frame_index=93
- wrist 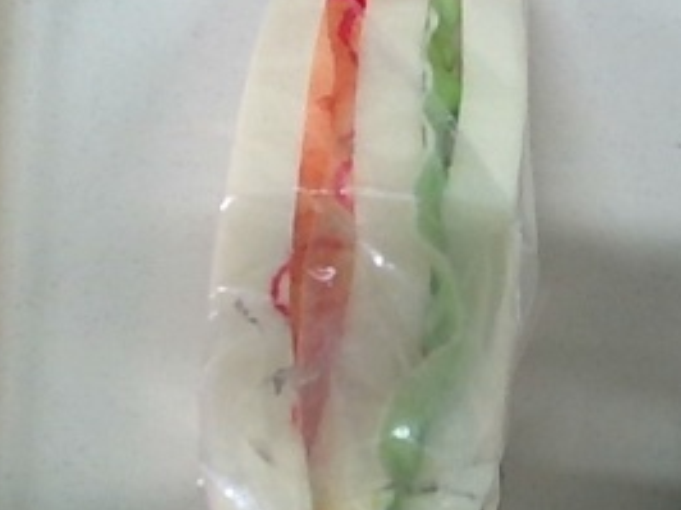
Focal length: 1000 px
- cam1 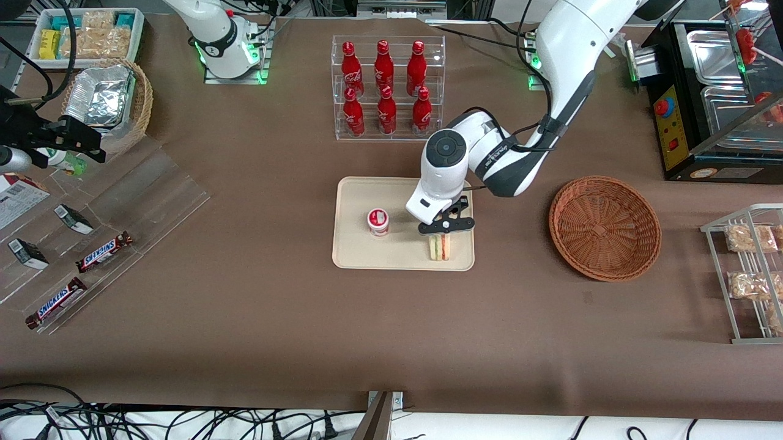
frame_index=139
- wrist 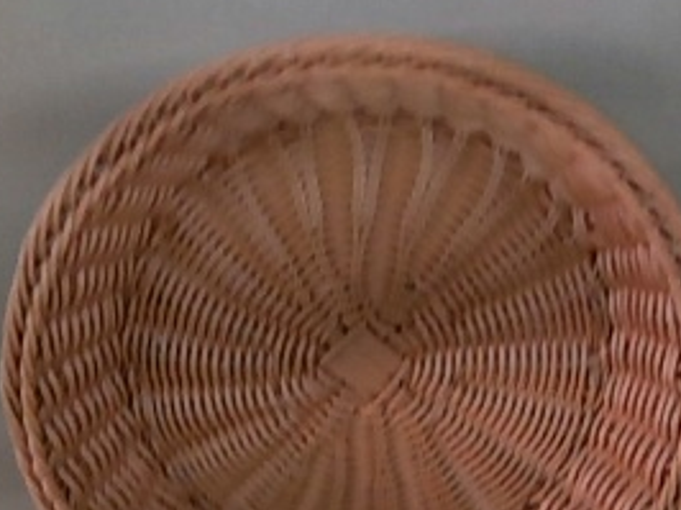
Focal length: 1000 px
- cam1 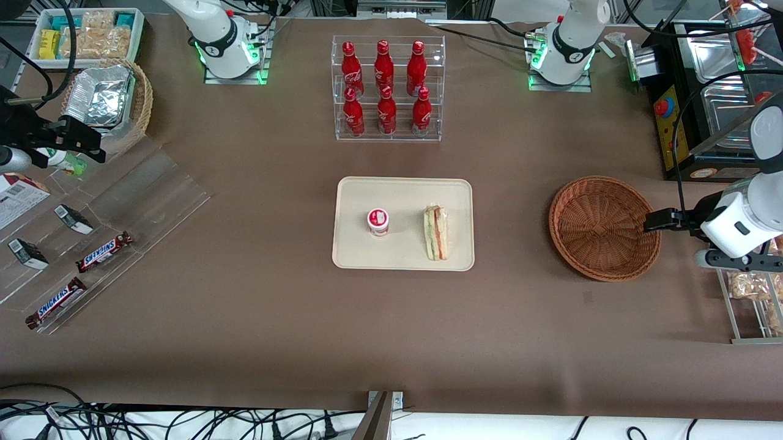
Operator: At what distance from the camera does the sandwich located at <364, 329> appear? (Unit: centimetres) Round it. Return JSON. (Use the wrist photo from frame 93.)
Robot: {"answer_cm": 13}
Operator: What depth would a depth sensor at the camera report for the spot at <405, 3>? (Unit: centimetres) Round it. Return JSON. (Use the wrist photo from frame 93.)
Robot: {"answer_cm": 17}
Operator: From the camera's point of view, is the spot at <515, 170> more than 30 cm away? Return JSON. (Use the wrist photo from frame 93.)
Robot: {"answer": false}
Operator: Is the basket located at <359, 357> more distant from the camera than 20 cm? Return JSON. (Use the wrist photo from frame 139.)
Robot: {"answer": true}
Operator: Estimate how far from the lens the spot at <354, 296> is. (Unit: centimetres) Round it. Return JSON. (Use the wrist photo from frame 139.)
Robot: {"answer_cm": 45}
